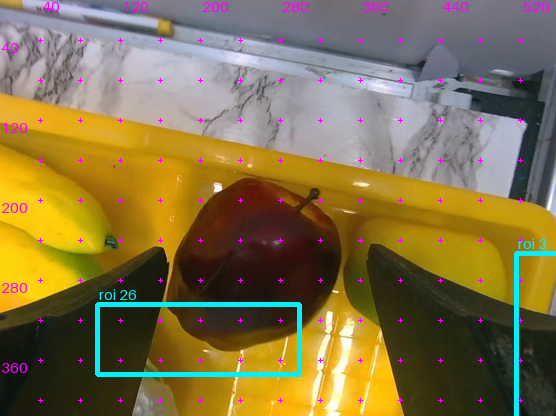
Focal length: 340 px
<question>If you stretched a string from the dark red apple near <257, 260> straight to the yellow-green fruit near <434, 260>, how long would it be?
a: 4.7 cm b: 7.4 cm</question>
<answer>b</answer>
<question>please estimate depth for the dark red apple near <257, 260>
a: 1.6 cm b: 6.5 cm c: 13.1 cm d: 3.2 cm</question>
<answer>c</answer>
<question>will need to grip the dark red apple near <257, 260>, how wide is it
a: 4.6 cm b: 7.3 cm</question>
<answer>b</answer>
